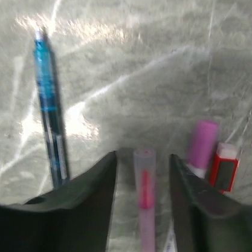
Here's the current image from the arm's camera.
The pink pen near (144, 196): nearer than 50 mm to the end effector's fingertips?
Yes
